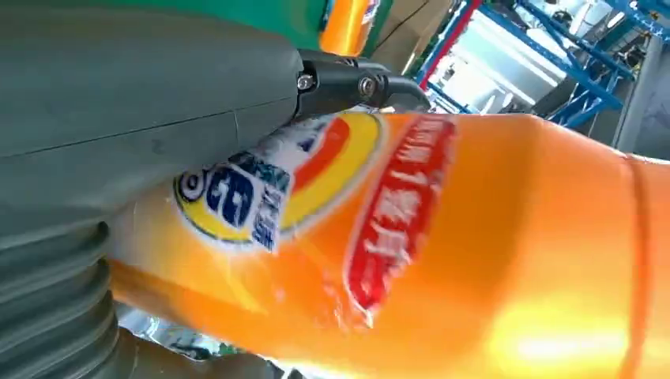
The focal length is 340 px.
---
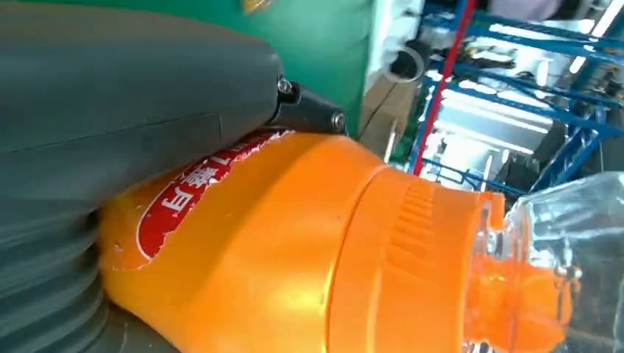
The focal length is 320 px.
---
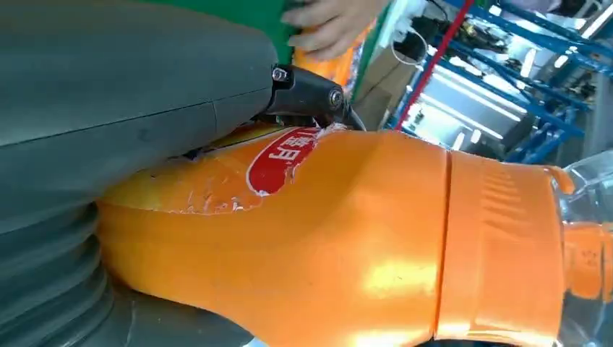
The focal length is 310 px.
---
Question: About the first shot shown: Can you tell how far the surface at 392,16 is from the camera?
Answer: roughly 85 cm

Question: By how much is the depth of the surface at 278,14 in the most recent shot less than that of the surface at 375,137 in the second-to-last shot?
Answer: 53 cm

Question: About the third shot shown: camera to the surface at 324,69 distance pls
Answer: roughly 44 cm

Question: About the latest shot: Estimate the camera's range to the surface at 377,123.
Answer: roughly 97 cm

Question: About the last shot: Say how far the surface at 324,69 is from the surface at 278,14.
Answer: roughly 10 cm

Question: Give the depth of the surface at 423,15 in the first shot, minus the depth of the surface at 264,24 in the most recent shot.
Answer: 49 cm

